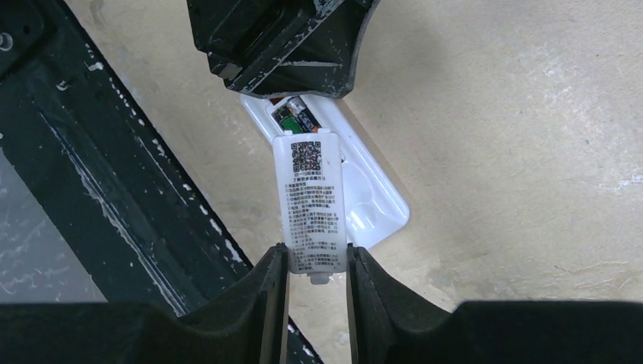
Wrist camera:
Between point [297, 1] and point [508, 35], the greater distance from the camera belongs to point [508, 35].
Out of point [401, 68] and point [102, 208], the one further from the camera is point [102, 208].
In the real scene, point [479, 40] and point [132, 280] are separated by 0.293 m, point to point.
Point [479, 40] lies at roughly 0.224 m from the camera.
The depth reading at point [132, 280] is 0.280 m.
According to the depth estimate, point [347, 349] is 0.265 m from the camera.
